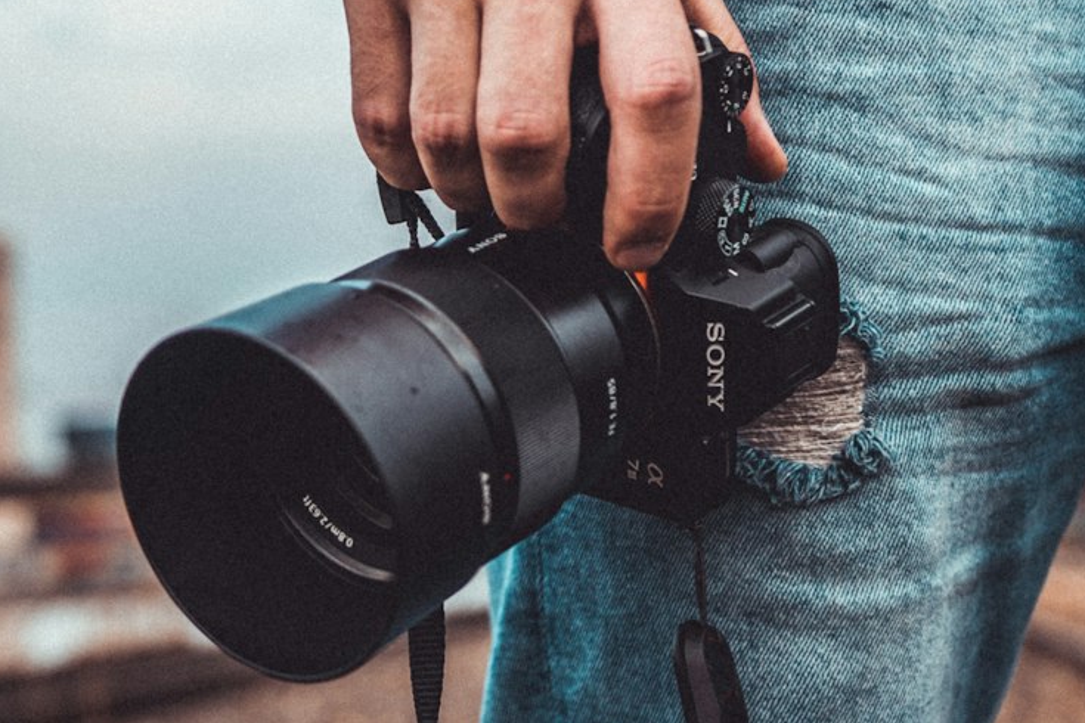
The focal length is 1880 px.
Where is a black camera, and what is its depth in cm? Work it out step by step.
Pixel: (465, 397)
Edges: (146, 551), (817, 232)
Apparent size = sqrt((817 - 146)**2 + (551 - 232)**2) = 743 px
Physical size ~ 21.4 cm
Distance = focal length * physical size / apparent size = 1880 * 21.4 / 743 = 54.1 cm
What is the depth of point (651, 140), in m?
0.507
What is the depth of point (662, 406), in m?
0.573
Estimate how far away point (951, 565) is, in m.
0.580
